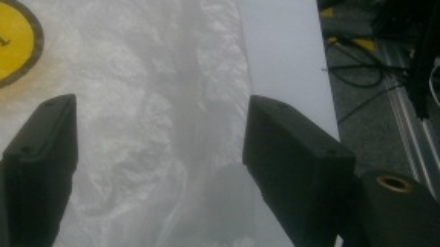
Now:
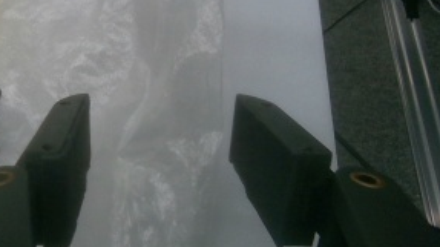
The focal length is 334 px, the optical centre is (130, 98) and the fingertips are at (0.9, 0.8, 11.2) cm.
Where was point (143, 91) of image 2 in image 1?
[180, 191]
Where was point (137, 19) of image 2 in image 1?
[176, 123]
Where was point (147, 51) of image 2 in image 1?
[185, 153]
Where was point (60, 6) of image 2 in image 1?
[107, 106]
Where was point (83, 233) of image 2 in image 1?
out of view
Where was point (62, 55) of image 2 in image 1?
[107, 151]
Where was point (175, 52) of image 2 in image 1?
[212, 160]
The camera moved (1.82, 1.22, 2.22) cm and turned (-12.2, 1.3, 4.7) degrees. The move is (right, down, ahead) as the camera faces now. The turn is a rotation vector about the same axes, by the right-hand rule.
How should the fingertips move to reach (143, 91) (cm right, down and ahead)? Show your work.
Same point in image 1: (180, 191)
Lens distortion: small
Corrected for the turn = (180, 191) rotated by (12.2, -1.3, -4.7) degrees = (175, 114)
Parallax in x = 175 - 143 = 32 px
Pixels from centre = 175 - 130 = 45 px
Depth = (focal length * move right - pixels from centre * move ahead) / parallax = (334 * 1.82 - 45 * 2.22) / 32 = (607.88 - 99.9) / 32 = 507.98 / 32 = 15.9 cm
Right of the camera = (x - centre x) * depth / focal length = (143 - 130) * 15.9 / 334 = 0.6 cm
Down from the camera = (y - centre y) * depth / focal length = (91 - 98) * 15.9 / 334 = -0.3 cm
Offset = (right, down, depth) - fingertips = (0.6, -0.3, 15.9) - (0.9, 0.8, 11.2) = (-0.3, -1.1, 4.7) cm
Between the fingers? no
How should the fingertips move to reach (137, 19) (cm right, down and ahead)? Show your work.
Same point in image 1: (176, 123)
Lens distortion: small
Corrected for the turn = (176, 123) rotated by (12.2, -1.3, -4.7) degrees = (168, 48)
Parallax in x = 168 - 137 = 31 px
Pixels from centre = 168 - 130 = 38 px
Depth = (focal length * move right - pixels from centre * move ahead) / parallax = (334 * 1.82 - 38 * 2.22) / 31 = (607.88 - 84.36) / 31 = 523.52 / 31 = 16.9 cm
Right of the camera = (x - centre x) * depth / focal length = (137 - 130) * 16.9 / 334 = 0.4 cm
Down from the camera = (y - centre y) * depth / focal length = (19 - 98) * 16.9 / 334 = -4.0 cm
Offset = (right, down, depth) - fingertips = (0.4, -4.0, 16.9) - (0.9, 0.8, 11.2) = (-0.5, -4.8, 5.7) cm
Between the fingers? no
